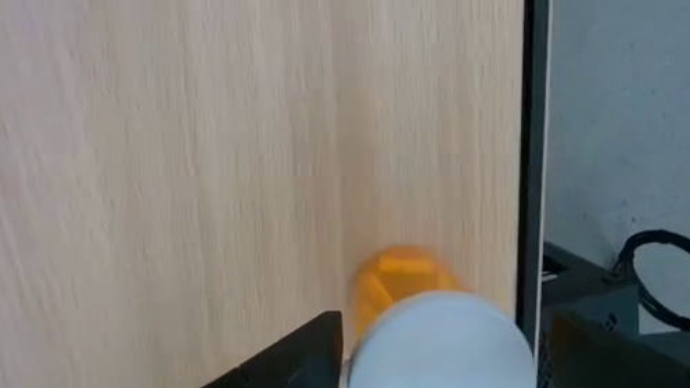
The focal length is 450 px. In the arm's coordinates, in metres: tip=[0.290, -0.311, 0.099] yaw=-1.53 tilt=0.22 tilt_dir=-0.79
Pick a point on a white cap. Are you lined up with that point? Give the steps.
White cap: at (441, 384)
Where the gripper would land: (444, 326)
Offset right in the picture ≈ -0.004 m
Offset up in the picture ≈ -0.008 m
Picture right, in the arm's axes = (cos(yaw), sin(yaw)) = (cos(-1.53), sin(-1.53)) = (0.041, -0.999)
Picture up, in the arm's axes = (-sin(yaw), cos(yaw)) = (0.999, 0.041)
Move = offset right × picture right + offset up × picture up = -0.004 × (0.041, -0.999) + (-0.008) × (0.999, 0.041) = (-0.008, 0.004) m
Goal = tip + move = (0.290, -0.311) + (-0.008, 0.004) = (0.282, -0.307) m
Length of the move = √((-0.008)² + 0.004²) = 0.009 m
Lined up (within 0.02 m)? 0.009 < 0.02, so yes
